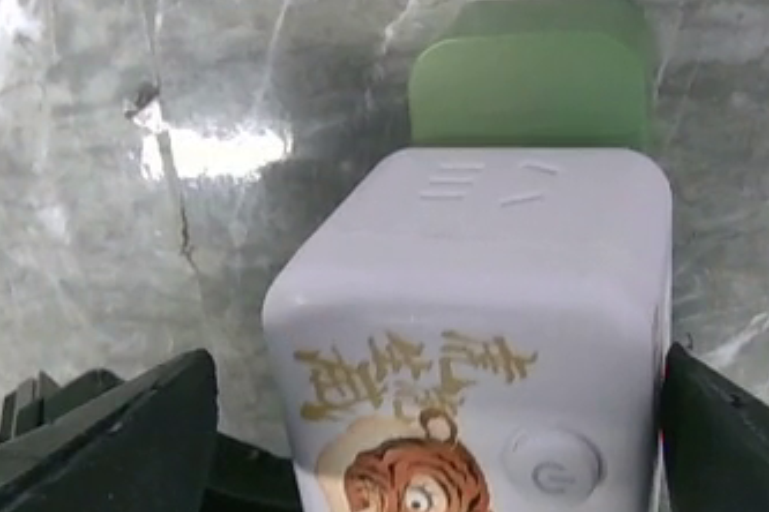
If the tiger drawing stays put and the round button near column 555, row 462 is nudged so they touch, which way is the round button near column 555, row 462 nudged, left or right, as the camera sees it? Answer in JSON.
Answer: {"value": "left"}
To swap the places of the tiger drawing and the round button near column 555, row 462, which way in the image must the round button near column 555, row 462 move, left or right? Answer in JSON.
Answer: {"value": "left"}
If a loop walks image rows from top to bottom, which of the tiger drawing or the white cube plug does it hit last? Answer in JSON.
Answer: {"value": "the tiger drawing"}
